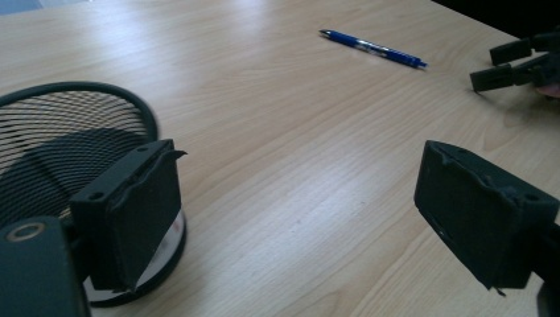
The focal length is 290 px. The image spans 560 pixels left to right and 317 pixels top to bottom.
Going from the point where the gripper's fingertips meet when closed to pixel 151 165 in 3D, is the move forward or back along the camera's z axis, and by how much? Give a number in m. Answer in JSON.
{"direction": "back", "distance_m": 0.030}

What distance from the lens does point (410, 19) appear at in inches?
17.89

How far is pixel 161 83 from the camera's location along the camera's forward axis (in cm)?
30.7

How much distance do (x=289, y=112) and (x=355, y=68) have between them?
12.3cm

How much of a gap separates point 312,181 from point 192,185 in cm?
9.9

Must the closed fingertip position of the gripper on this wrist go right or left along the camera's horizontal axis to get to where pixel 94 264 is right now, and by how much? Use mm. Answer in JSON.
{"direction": "left", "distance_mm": 53}

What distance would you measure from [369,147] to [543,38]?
0.863 ft

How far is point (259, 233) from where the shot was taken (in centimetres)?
21.0

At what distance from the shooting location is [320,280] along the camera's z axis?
192mm

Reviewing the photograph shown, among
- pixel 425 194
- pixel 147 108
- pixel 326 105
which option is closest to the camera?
pixel 425 194

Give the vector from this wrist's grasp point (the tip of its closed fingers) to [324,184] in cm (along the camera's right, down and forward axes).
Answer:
(2.7, 1.9, 12.9)

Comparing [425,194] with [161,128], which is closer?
[425,194]

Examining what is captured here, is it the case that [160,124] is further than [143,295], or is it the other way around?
[160,124]

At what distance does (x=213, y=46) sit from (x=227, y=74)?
0.062 metres

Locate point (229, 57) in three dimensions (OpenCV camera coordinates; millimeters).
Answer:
(-62, -124, 349)

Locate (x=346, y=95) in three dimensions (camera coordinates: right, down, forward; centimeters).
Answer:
(7.4, -7.0, 31.9)

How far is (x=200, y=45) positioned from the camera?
1.186 feet

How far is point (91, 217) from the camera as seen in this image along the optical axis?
0.205 ft

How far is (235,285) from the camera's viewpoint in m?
0.186

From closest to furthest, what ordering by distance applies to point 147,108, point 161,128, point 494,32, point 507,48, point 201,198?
1. point 147,108
2. point 201,198
3. point 161,128
4. point 507,48
5. point 494,32

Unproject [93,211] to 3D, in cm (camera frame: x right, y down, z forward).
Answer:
(-4.1, 1.2, 6.2)

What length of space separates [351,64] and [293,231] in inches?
9.50

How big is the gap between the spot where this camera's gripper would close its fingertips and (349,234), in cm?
12.3

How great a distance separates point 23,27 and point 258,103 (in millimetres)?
323

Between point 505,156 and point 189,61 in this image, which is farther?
point 189,61

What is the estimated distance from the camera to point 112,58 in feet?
1.083

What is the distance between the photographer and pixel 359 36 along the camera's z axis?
1.335 feet
